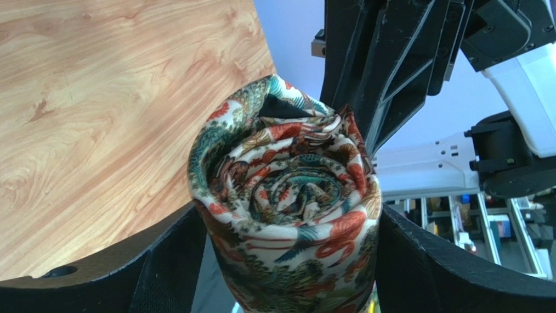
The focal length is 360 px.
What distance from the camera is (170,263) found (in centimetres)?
9.6

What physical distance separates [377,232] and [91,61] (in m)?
0.346

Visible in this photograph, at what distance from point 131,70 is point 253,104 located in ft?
1.072

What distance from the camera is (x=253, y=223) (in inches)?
3.58

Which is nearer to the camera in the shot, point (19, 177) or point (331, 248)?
point (331, 248)

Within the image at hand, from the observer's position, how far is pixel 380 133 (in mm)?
171

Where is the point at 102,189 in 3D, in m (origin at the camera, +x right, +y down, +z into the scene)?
(-0.169, 0.032, 0.347)

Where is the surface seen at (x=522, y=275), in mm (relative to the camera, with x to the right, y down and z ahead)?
(52, 25, 73)

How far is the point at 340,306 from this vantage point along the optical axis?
110 millimetres

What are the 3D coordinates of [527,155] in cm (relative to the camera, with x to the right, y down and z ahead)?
(28.2, -0.1, 39.0)

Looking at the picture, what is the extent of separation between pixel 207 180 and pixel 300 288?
0.041 meters

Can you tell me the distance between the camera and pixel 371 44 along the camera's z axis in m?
0.142

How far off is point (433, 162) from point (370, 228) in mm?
393

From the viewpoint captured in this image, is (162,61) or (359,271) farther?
(162,61)

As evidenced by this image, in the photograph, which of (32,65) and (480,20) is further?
(32,65)

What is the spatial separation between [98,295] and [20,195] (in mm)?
276

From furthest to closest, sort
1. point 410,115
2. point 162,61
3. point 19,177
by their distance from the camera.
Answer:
point 162,61, point 19,177, point 410,115

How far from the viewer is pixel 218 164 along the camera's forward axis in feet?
0.364

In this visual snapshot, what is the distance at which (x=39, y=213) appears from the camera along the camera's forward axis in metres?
0.291

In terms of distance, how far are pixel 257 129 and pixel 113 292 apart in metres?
0.072

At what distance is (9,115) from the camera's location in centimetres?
27.9

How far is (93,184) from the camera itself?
339 millimetres

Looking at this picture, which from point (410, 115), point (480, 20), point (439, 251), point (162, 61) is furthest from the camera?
point (162, 61)
